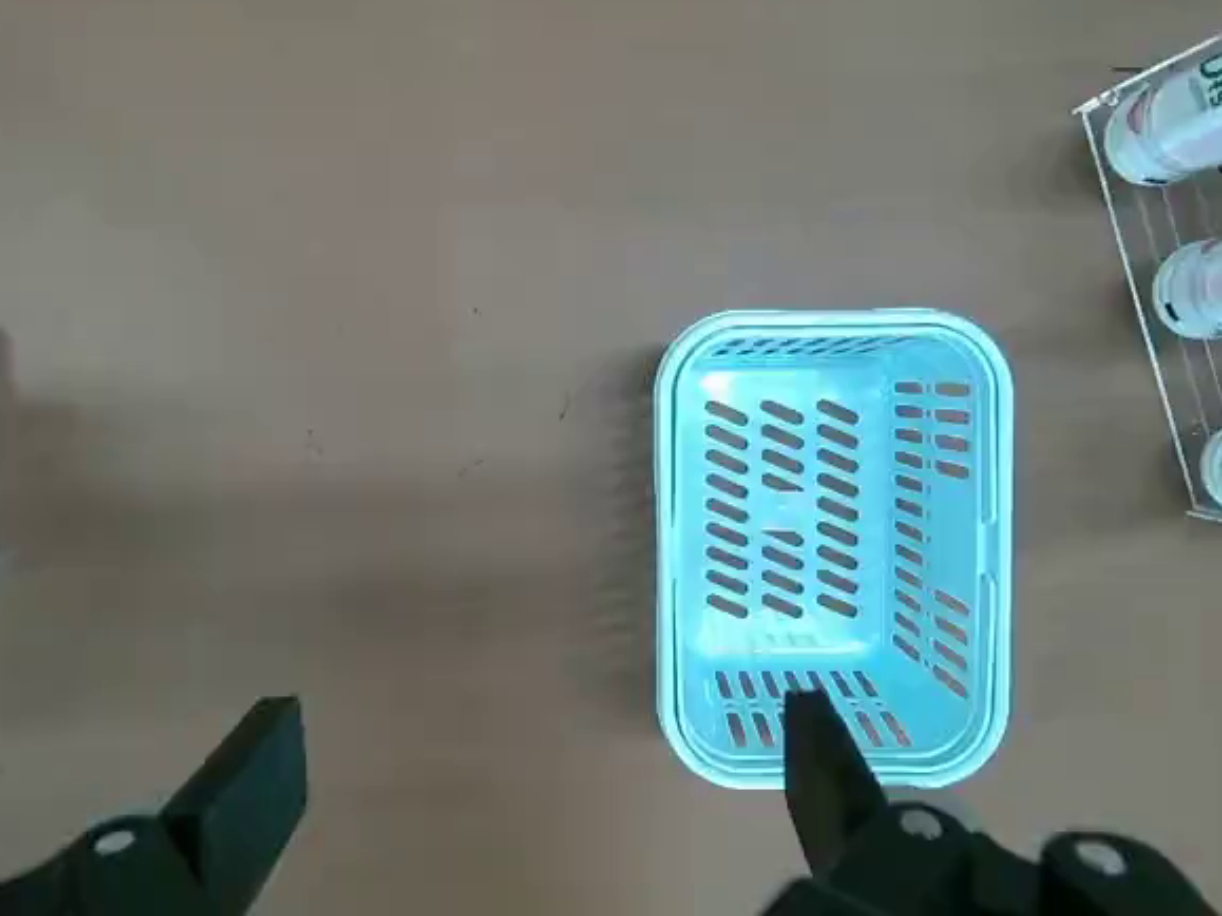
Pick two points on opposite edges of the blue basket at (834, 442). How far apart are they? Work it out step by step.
True span ≈ 19.8 cm
Edge pixels: (659, 548), (1009, 548)
Span in pixels = 1009 - 659 = 350 px
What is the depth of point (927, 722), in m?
0.508
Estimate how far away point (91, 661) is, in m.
0.628
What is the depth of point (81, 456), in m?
0.623
